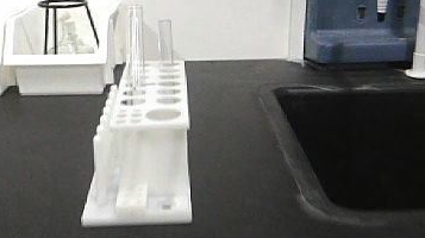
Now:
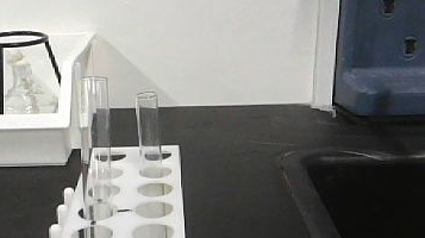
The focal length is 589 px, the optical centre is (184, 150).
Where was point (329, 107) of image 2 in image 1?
[300, 60]
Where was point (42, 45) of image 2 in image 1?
[83, 8]
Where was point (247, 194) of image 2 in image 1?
[231, 108]
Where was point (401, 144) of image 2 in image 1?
[348, 81]
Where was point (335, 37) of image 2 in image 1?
[304, 6]
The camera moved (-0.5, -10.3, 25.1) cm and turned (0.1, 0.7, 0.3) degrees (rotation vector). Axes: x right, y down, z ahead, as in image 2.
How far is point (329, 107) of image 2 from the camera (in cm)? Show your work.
In image 1: (300, 60)
Lens distortion: small
Corrected for the turn = (300, 60) rotated by (-0.1, -0.7, -0.3) degrees = (292, 61)
Disparity in y = 61 - 107 = -46 px
Pixels from centre = 61 - 150 = -89 px
Depth = (focal length * move down - pixels from centre * move ahead) / disparity = (589 * (-10.3) - (-89) * 25.1) / (-46) = (-6066.7 - (-2233.9)) / (-46) = -3832.8 / (-46) = 83.3 cm
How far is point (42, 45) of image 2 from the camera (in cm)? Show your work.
In image 1: (83, 8)
Lens distortion: small
Corrected for the turn = (83, 8) rotated by (-0.1, -0.7, -0.3) degrees = (75, 9)
Disparity in y = 9 - 45 = -36 px
Pixels from centre = 9 - 150 = -141 px
Depth = (focal length * move down - pixels from centre * move ahead) / disparity = (589 * (-10.3) - (-141) * 25.1) / (-36) = (-6066.7 - (-3539.1)) / (-36) = -2527.6 / (-36) = 70.2 cm
